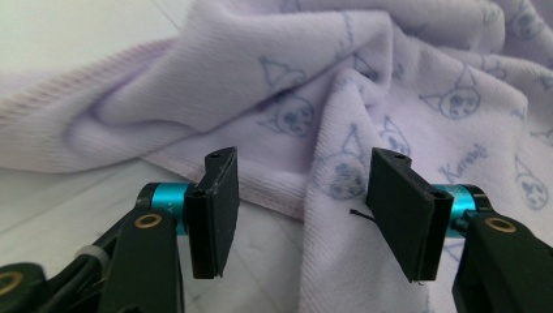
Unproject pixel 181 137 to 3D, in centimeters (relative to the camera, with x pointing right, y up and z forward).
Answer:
(-3.3, 0.7, 9.8)

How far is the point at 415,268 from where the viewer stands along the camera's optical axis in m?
0.07

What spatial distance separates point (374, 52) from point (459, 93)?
58 millimetres

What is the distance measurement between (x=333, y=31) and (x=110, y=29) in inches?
4.51

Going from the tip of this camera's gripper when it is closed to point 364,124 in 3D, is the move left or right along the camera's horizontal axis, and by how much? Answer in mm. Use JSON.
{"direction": "right", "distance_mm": 24}

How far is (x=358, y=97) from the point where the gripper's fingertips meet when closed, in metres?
0.04

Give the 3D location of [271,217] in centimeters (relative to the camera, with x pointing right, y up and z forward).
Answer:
(-0.2, -2.0, 9.5)

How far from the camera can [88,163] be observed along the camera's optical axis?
9.1 centimetres

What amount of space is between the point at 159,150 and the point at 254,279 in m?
0.06

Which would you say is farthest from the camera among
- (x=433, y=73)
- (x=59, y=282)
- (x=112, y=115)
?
(x=433, y=73)

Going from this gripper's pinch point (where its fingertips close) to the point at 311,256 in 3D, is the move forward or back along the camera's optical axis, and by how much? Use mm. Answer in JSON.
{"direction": "back", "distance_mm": 27}

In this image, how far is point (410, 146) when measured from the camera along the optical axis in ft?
0.41

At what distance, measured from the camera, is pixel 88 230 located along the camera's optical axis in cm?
9.8

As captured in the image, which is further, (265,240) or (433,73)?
(433,73)

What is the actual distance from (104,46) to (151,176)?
8.6cm

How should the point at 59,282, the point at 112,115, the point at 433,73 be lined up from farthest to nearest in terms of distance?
1. the point at 433,73
2. the point at 112,115
3. the point at 59,282

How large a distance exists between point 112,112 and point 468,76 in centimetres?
16.4

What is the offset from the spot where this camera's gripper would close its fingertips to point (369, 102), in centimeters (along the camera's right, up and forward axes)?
(3.2, 3.2, 1.4)

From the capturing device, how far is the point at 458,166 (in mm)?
125

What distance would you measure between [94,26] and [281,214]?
135mm

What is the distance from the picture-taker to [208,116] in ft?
0.32

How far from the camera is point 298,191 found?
0.10 m

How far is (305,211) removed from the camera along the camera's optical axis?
0.09 metres

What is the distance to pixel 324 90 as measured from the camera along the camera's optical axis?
11.6 cm

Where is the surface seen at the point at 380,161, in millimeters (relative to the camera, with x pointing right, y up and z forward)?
(32, -1, 89)

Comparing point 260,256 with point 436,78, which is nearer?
point 260,256

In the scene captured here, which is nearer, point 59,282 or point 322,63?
point 59,282
